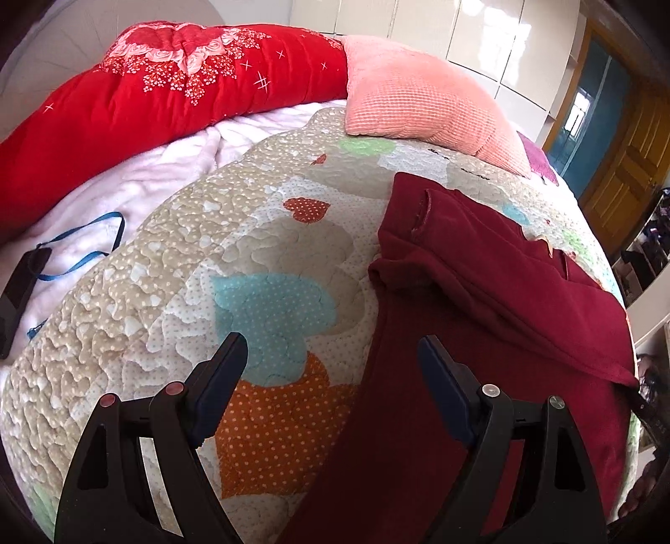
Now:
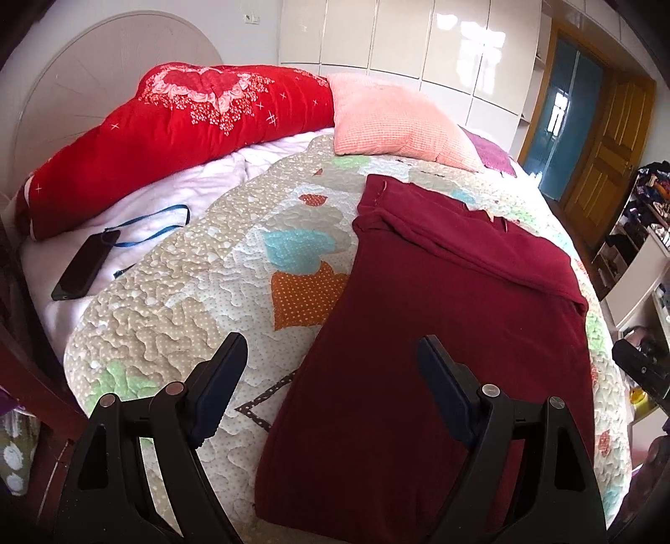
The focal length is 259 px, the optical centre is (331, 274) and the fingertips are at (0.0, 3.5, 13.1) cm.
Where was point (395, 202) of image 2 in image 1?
[445, 236]
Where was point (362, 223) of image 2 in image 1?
[388, 274]
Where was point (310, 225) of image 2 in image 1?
[296, 264]
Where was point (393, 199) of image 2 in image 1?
[442, 231]
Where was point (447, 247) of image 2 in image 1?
[515, 324]
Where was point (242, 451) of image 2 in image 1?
out of view
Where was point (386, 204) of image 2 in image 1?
[431, 240]
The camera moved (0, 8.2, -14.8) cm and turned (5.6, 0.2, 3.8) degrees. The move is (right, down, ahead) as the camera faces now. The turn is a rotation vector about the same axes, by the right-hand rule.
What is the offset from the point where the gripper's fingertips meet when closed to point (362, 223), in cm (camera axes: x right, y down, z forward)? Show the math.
Match in image 1: (388, 274)
Lens distortion: small
Without the rotation = (388, 274) rotated by (-5.6, -0.2, -3.8) degrees = (388, 296)
Disparity in y = 296 − 223 = 73 px
Pixels from centre = 296 − 274 = 22 px
Depth = (focal length × move down − pixels from centre × move ahead) ÷ disparity = (259 × 8.2 − 22 × (-14.8)) ÷ 73 = (2123.8 − (-325.6)) ÷ 73 = 2449.4 ÷ 73 = 33.6 cm
Right of the camera ≈ 4.1 cm
Down from the camera ≈ -6.8 cm
Offset = (right, down, depth) − fingertips = (4.1, -6.8, 33.6) − (0.0, 3.5, 13.1) = (4.1, -10.3, 20.5) cm
Is that point where the fingertips would close? no
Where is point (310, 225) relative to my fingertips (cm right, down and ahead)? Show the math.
Match in image 1: (296, 264)
Lens distortion: small
Without the rotation = (296, 264) rotated by (-5.6, -0.2, -3.8) degrees = (295, 292)
Disparity in y = 292 − 225 = 67 px
Pixels from centre = 292 − 274 = 18 px
Depth = (focal length × move down − pixels from centre × move ahead) ÷ disparity = (259 × 8.2 − 18 × (-14.8)) ÷ 67 = (2123.8 − (-266.4)) ÷ 67 = 2390.2 ÷ 67 = 35.7 cm
Right of the camera = (x − centre x) × depth ÷ focal length = (310 − 331) × 35.7 ÷ 259 = -2.9 cm
Down from the camera = (y − centre y) × depth ÷ focal length = (225 − 274) × 35.7 ÷ 259 = -6.8 cm
Offset = (right, down, depth) − fingertips = (-2.9, -6.8, 35.7) − (0.0, 3.5, 13.1) = (-2.9, -10.3, 22.6) cm
Is that point where the fingertips would close? no
